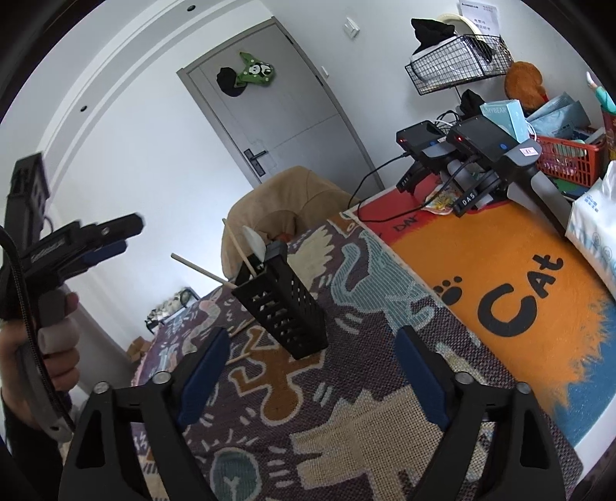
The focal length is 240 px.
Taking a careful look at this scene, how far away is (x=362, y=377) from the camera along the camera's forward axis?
0.676 ft

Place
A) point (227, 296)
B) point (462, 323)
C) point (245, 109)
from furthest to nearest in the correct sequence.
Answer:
1. point (245, 109)
2. point (227, 296)
3. point (462, 323)

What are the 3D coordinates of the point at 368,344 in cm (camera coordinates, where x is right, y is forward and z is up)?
(5.9, 23.5, -8.2)

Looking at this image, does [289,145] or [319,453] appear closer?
[319,453]

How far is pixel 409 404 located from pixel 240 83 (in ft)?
6.034

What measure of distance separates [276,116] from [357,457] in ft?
5.899

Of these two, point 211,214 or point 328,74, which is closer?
point 328,74

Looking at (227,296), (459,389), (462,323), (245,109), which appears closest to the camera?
(459,389)

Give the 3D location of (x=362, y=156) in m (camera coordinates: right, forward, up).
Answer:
(0.382, 1.651, 0.829)

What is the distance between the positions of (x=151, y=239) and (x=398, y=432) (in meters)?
2.163

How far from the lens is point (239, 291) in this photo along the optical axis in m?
0.221

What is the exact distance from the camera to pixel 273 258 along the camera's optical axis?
0.735 feet

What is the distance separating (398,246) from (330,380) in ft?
0.750

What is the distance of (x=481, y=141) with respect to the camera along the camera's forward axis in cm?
21.0

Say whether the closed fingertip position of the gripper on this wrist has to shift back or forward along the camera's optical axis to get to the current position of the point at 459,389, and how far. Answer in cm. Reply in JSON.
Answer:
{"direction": "back", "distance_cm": 6.8}

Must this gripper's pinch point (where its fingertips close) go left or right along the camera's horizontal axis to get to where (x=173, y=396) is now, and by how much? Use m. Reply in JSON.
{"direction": "left", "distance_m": 0.048}

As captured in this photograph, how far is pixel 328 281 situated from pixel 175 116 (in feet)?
5.951

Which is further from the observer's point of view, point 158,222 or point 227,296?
point 158,222

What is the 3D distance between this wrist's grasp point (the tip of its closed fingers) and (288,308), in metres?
0.108

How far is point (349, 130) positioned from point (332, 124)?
0.436 ft

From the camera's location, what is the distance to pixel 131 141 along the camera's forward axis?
1.304 meters

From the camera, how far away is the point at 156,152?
1.402 m

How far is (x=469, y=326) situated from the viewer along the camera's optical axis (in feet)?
0.608

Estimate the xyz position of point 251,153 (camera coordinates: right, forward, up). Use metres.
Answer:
(-0.439, 1.542, 0.807)

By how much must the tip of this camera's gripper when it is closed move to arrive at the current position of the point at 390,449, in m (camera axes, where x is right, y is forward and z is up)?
(0.059, 0.004, -0.104)

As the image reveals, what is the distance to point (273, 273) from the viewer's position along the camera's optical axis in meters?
0.226

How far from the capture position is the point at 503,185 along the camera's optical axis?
0.215 meters
